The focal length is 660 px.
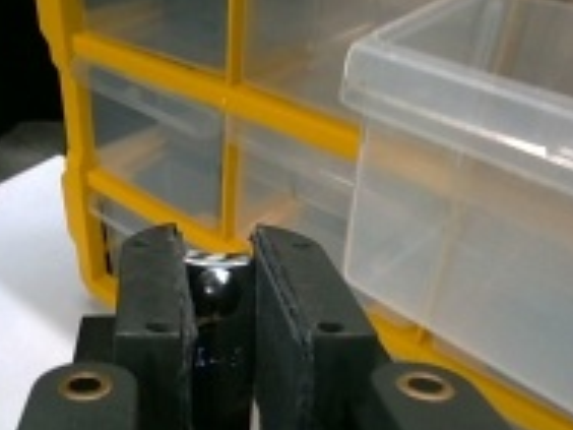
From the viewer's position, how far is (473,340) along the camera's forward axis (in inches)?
7.81

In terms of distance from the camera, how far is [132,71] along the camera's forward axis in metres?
0.37

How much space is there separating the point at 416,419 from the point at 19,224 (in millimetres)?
569

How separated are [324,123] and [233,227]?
0.10m

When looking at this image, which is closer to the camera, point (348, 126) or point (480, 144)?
point (480, 144)

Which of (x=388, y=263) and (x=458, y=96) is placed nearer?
(x=458, y=96)

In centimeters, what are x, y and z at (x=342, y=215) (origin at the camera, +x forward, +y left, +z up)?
(33.2, -2.6, 0.0)

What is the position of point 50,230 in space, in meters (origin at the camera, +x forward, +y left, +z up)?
(0.572, 0.213, -0.013)

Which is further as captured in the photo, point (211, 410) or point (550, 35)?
point (550, 35)

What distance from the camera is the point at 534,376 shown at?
0.19 m

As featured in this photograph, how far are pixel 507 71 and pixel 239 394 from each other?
0.17m

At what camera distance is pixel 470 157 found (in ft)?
0.57

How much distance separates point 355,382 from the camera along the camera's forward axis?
77mm

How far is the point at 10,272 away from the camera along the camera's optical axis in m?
0.52

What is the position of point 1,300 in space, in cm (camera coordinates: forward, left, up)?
(49.5, 22.6, -6.8)

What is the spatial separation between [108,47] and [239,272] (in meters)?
0.31

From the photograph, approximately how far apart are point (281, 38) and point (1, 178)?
4.976ft

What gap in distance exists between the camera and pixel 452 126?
6.31 inches

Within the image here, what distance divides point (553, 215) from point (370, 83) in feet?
0.17

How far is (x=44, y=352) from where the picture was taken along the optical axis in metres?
0.45

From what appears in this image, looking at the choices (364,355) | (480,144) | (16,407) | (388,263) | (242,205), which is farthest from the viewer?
(16,407)

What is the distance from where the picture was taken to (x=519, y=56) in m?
0.22

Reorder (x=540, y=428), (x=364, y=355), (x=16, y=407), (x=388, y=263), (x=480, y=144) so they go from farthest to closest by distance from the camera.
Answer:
1. (x=16, y=407)
2. (x=540, y=428)
3. (x=388, y=263)
4. (x=480, y=144)
5. (x=364, y=355)
